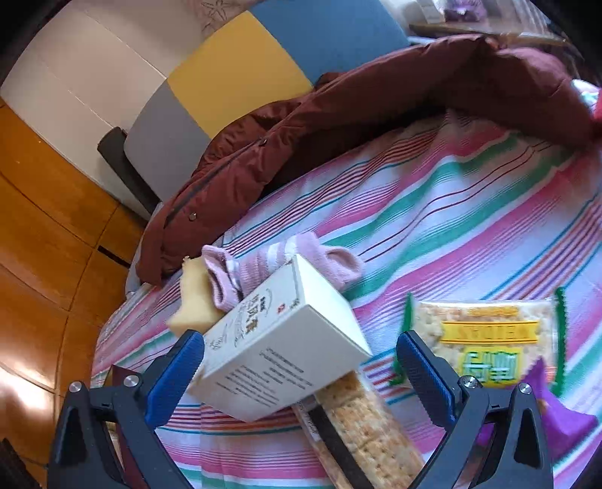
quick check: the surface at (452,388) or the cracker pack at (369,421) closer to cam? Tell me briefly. Closer: the surface at (452,388)
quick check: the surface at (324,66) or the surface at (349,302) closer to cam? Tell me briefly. Closer: the surface at (349,302)
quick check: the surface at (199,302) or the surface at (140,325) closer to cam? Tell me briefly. Closer: the surface at (199,302)
